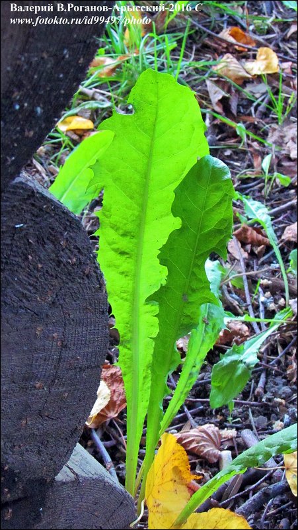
(1) Figure out whether the small stick at column 246, row 287 or the small green leaf at column 143, row 221 is nearer the camera.
A. the small green leaf
B. the small stick
Solution: A
(2) what is distance between the small stick at column 246, row 287 and the small green leaf at column 143, row 221
A. 212 mm
B. 363 mm
Solution: A
(3) wondering how long the small stick at column 246, row 287 is
A. 194 mm
B. 69 mm
C. 116 mm
D. 324 mm
Solution: B
